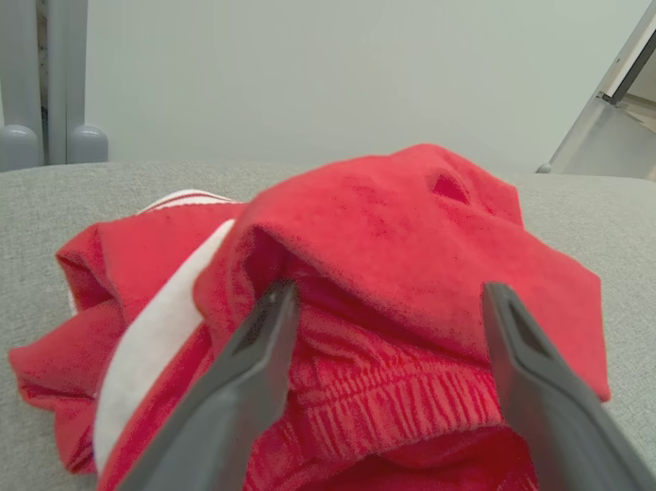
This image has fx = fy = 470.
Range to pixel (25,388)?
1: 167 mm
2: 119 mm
1
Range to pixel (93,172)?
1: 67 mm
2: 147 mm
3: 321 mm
3
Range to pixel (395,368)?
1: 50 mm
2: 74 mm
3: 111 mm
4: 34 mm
3
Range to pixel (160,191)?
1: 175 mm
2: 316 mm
2
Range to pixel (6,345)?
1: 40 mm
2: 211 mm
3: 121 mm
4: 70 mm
2
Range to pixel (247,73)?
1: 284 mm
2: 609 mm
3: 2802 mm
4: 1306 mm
2
